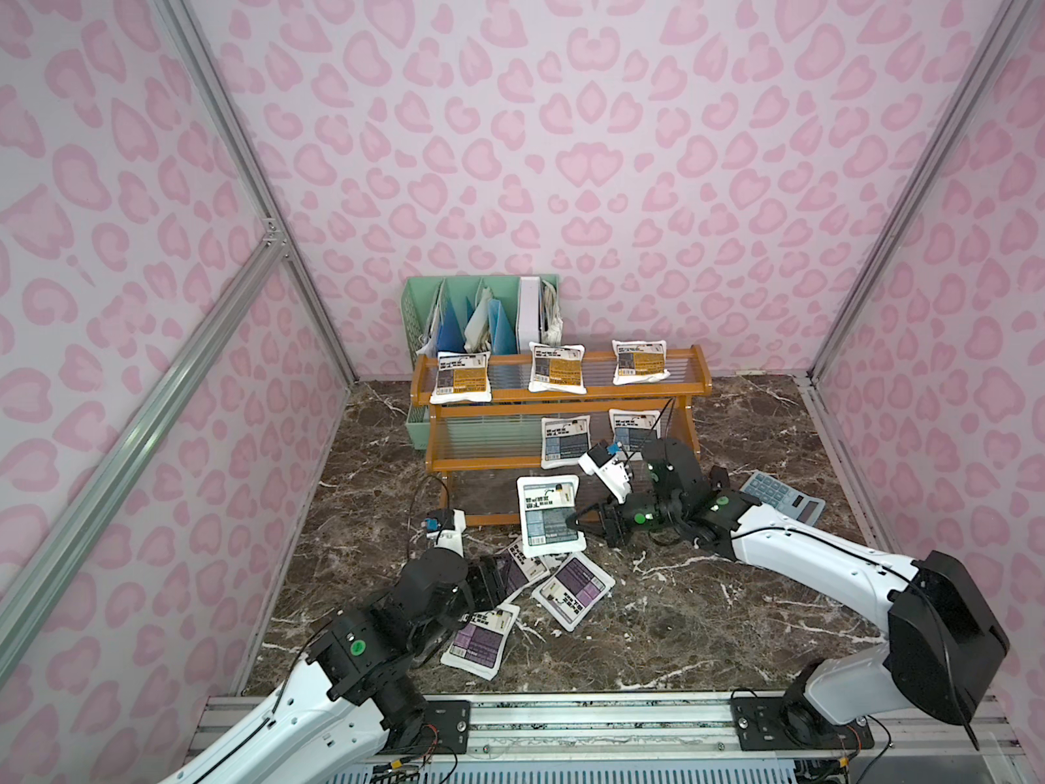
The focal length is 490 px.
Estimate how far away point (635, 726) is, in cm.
76.6
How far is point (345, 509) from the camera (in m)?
1.006
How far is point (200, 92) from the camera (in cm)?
76.0
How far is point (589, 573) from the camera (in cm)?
90.3
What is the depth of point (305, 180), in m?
0.900
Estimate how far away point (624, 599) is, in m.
0.879
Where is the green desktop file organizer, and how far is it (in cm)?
(497, 315), 99.1 cm
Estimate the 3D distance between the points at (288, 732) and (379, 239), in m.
0.855
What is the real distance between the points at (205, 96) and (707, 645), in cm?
120.2
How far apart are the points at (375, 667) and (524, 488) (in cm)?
34.0
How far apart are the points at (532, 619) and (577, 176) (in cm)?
81.2
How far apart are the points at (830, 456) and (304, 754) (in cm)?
109.2
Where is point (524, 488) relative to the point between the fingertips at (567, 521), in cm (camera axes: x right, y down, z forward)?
-6.9, -5.0, 1.0
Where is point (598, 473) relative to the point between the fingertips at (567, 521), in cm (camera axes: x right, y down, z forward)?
4.5, -8.0, -5.1
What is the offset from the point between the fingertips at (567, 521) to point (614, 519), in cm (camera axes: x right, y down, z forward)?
6.6, -2.0, -8.1
